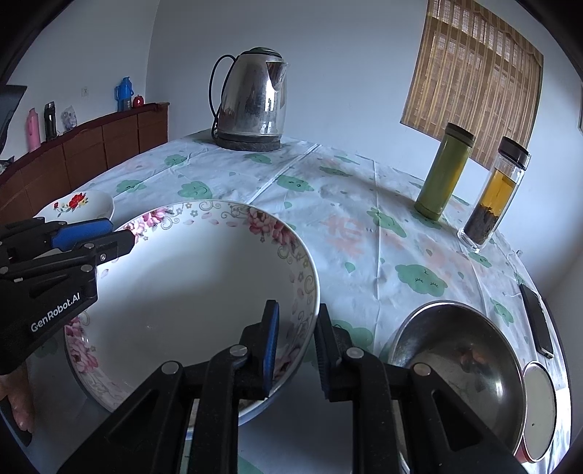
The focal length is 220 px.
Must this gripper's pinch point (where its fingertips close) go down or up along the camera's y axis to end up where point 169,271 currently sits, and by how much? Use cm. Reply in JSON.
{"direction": "up", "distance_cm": 2.0}

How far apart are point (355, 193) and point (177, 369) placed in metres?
0.356

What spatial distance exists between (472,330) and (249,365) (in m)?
0.148

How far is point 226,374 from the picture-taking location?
63 millimetres

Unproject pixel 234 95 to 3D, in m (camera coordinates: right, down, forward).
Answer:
(-0.131, -0.342, 0.392)

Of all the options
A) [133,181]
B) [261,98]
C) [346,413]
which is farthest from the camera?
[261,98]

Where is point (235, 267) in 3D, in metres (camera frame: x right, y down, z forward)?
(-0.046, 0.013, 0.172)

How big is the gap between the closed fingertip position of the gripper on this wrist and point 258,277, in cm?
4.7

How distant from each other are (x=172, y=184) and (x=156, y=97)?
2396mm

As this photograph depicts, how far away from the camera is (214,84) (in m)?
1.464

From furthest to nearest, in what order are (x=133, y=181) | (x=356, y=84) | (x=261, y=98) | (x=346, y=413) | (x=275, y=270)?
(x=356, y=84) → (x=261, y=98) → (x=133, y=181) → (x=275, y=270) → (x=346, y=413)

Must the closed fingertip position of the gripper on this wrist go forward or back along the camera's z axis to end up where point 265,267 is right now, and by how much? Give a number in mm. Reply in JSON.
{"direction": "forward", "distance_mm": 35}

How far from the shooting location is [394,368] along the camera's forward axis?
0.070 metres

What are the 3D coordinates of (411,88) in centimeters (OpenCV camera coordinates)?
(84.5, -117.3, 112.7)

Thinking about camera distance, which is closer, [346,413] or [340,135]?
[346,413]

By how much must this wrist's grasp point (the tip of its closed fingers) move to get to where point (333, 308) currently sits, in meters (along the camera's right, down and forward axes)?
(0.031, 0.010, 0.046)

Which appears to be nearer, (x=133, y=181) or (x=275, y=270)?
(x=275, y=270)

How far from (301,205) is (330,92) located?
1513 mm

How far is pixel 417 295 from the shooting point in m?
0.204

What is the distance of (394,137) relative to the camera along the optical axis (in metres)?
1.389

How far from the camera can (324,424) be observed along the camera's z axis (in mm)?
105

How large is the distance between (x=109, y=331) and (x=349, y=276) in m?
0.211

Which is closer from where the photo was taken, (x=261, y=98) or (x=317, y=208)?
(x=317, y=208)

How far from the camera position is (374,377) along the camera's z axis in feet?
0.201

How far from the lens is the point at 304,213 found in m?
0.279

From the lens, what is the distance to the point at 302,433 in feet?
0.324

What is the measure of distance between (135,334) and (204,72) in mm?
2205
